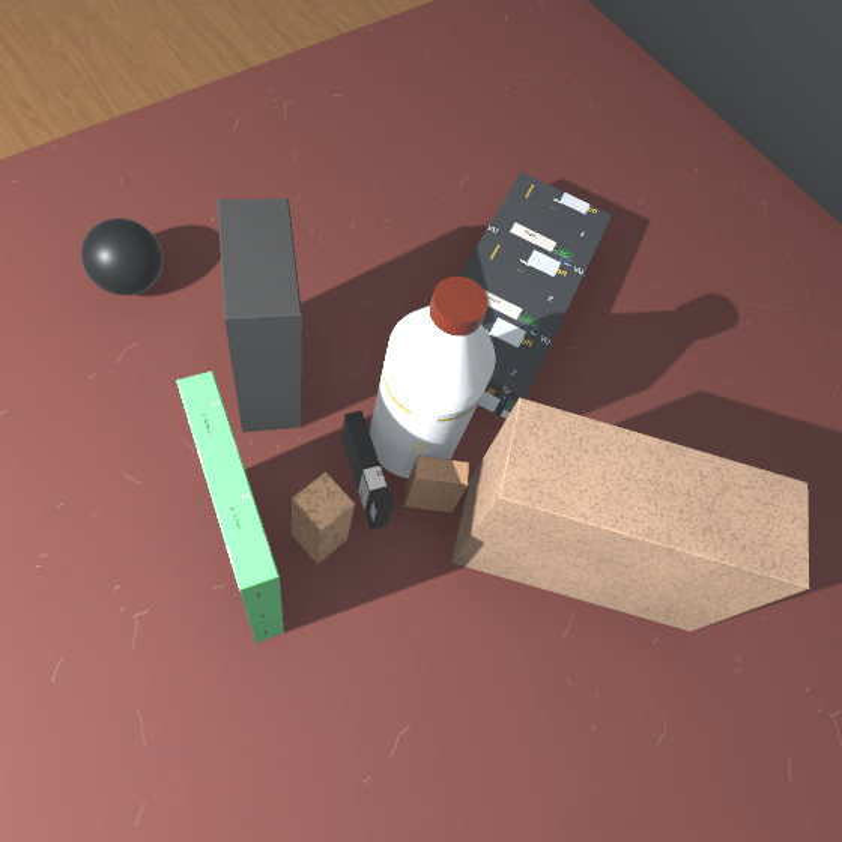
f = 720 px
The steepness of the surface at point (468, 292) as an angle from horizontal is 0 deg.
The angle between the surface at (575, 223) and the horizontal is 0 deg.
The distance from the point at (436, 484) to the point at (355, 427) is 69 millimeters.
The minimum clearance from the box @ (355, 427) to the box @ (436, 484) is 16 millimeters.
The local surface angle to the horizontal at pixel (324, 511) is 0 deg.
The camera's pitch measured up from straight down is 28 deg.
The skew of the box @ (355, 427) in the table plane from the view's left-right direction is 71 deg.
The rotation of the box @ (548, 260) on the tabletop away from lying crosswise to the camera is 64 deg.
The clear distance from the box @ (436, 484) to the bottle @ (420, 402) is 6 millimeters.
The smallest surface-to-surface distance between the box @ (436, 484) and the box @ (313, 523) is 48 millimeters.
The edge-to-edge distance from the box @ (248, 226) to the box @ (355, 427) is 31 millimeters.
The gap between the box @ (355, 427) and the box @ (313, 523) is 18 millimeters.
